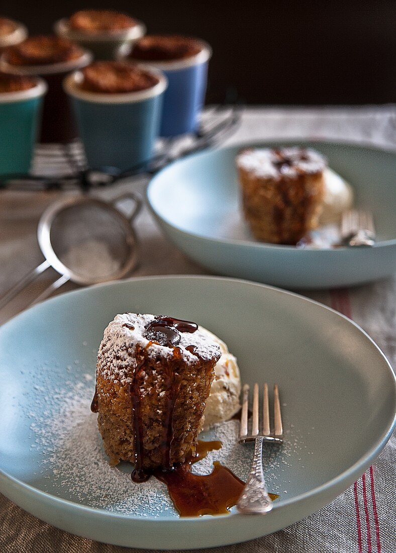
Which has the larger depth value, the silver fork @ x=256, y=477 or the scoop of whipped cream @ x=222, y=386?
Answer: The scoop of whipped cream lies farther out.
Does the plated dessert cake @ x=153, y=389 stretch wider than 100 mm? Yes or no?
Answer: No.
What would the plated dessert cake @ x=153, y=389 measure tip to tip? Use millimeters.
Answer: Somewhere around 85 mm.
What depth does the camera see the plated dessert cake @ x=153, y=389 at? Use millimeters.
Answer: It's 455 mm away.
Does the silver fork @ x=256, y=477 stretch wider than 40 mm? Yes or no?
Answer: No.
